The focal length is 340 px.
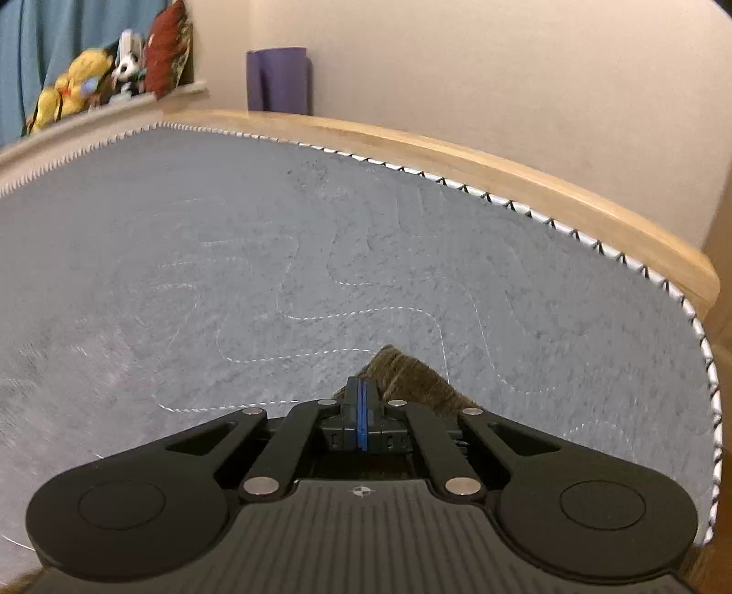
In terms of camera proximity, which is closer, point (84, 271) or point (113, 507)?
point (113, 507)

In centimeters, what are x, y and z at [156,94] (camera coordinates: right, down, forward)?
(-70.4, -72.7, 83.6)

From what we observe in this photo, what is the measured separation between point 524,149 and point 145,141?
3.095 feet

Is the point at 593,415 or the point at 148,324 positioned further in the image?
the point at 148,324

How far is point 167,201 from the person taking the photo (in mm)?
351

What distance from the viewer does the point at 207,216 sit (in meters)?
0.31

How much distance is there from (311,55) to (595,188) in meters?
0.88

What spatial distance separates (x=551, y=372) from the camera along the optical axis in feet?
0.55

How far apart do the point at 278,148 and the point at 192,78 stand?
0.82 m

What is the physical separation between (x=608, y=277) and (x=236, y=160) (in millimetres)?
511

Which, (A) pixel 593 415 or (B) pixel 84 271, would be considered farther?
(B) pixel 84 271

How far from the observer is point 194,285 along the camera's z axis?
0.718 ft

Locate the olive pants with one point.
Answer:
(413, 379)

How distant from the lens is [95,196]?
1.295ft

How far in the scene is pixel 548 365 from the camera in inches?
6.70

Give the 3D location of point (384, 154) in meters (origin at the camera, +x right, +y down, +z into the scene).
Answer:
(0.029, -0.209, 0.433)

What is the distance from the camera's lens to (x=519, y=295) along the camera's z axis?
220 mm

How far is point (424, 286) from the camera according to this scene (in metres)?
0.22
